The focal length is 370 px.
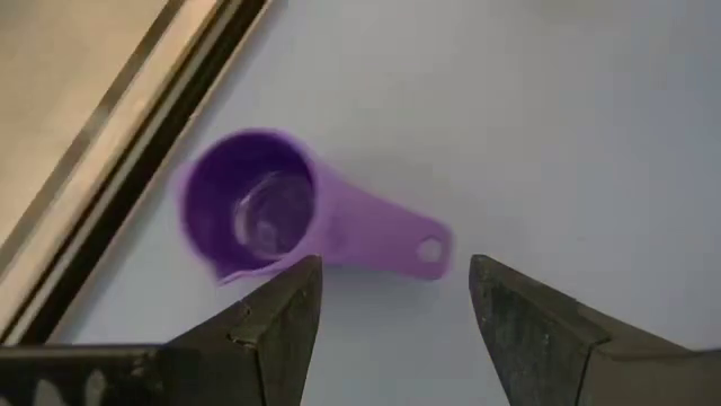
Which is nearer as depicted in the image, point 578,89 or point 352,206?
point 352,206

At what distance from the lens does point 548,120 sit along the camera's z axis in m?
0.20

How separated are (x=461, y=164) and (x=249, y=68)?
0.16 m

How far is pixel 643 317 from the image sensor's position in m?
0.17

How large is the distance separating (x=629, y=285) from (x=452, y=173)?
0.10 m

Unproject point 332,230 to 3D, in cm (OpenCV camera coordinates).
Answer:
(-1.4, 1.1, 16.6)

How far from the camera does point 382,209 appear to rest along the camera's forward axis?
0.17 metres

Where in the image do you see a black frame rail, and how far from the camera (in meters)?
(147, 147), 0.239 meters

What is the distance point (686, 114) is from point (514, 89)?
0.09m

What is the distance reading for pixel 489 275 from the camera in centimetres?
9.1

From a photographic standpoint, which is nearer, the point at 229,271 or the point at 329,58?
the point at 229,271

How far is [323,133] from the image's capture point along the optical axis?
22.8 centimetres

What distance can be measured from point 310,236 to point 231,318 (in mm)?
101

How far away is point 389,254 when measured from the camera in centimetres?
16.7

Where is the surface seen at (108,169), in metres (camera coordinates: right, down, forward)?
(-0.170, -0.025, 0.241)

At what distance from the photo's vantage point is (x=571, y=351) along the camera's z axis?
0.203 feet

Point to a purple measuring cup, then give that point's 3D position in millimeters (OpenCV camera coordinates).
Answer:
[254, 209], at (-63, 1, 209)

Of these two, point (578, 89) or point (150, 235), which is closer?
point (578, 89)

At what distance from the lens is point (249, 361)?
57mm
